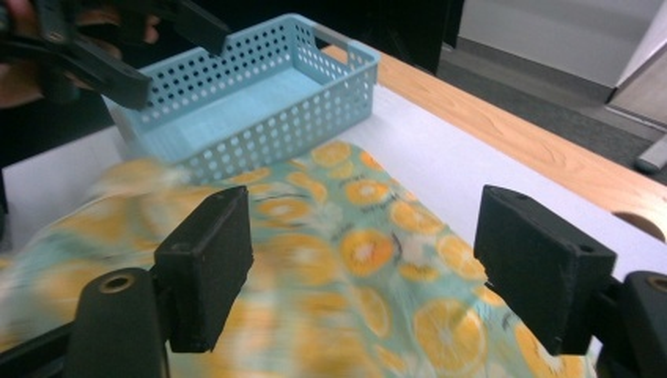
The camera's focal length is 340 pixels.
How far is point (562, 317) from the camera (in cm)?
6.9
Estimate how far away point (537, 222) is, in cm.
7.6
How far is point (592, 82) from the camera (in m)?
1.39
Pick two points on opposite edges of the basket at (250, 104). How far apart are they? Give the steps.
Physical size ≈ 29.2 cm
Edge pixels: (130, 145), (374, 52)
Size in the image = sqrt((374 - 130)^2 + (145 - 52)^2) = 261 px
